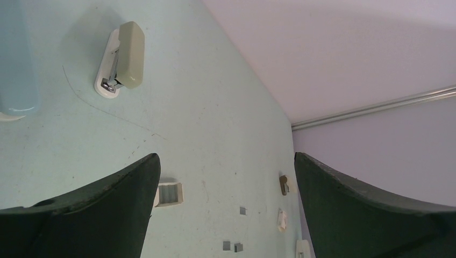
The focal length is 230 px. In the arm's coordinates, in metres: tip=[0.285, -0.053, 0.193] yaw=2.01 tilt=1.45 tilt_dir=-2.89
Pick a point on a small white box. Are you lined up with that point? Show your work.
Small white box: pixel (169, 193)
Spot straight below the gripper: (75, 190)
Error right in the image: about 0.132 m
Error up in the image: about 0.018 m
Image right, in the arm's axes = (cos(yaw), sin(yaw)) = (cos(2.01), sin(2.01)) = (-0.425, 0.905)
Image up, in the arm's axes = (-sin(yaw), cos(yaw)) = (-0.905, -0.425)
Move = error right * image right + error up * image up = 0.132 * (-0.425, 0.905) + 0.018 * (-0.905, -0.425) = (-0.072, 0.112) m
New position = tip + move = (0.285, -0.053) + (-0.072, 0.112) = (0.213, 0.059) m
Length of the move = sqrt((-0.072)^2 + 0.112^2) = 0.133 m
Lined up (within 0.02 m)? 0.133 >= 0.02, so no
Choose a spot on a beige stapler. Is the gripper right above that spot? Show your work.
Beige stapler: pixel (120, 59)
Spot straight below the gripper: (75, 190)
Error right in the image: about -0.013 m (as if seen from straight overhead; perspective puts the point's pixel right of the landing spot)
Error up in the image: about 0.146 m
Image right, in the arm's axes = (cos(yaw), sin(yaw)) = (cos(2.01), sin(2.01)) = (-0.425, 0.905)
Image up, in the arm's axes = (-sin(yaw), cos(yaw)) = (-0.905, -0.425)
Move = error right * image right + error up * image up = -0.013 * (-0.425, 0.905) + 0.146 * (-0.905, -0.425) = (-0.127, -0.074) m
New position = tip + move = (0.285, -0.053) + (-0.127, -0.074) = (0.158, -0.127) m
Length of the move = sqrt((-0.127)^2 + (-0.074)^2) = 0.147 m
Lined up (within 0.02 m)? 0.147 >= 0.02, so no
